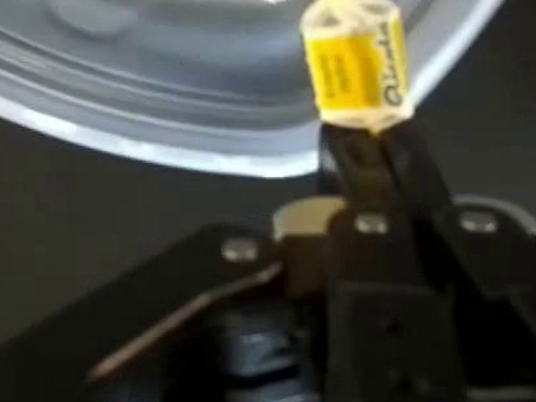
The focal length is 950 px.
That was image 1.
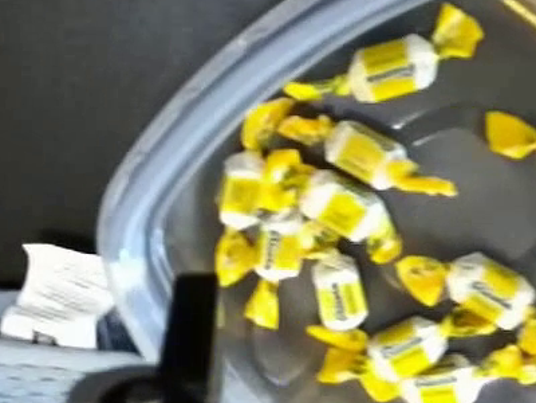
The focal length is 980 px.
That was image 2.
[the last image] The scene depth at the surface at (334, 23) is 27 cm.
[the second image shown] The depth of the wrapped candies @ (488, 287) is 31 cm.
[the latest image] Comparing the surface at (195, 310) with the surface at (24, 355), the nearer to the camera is the surface at (195, 310).
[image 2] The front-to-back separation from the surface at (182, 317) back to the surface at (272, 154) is 16 cm.
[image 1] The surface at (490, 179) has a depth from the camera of 30 cm.
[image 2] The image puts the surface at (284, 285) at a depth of 33 cm.
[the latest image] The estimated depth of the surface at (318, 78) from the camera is 30 cm.
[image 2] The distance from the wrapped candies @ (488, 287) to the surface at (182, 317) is 18 cm.
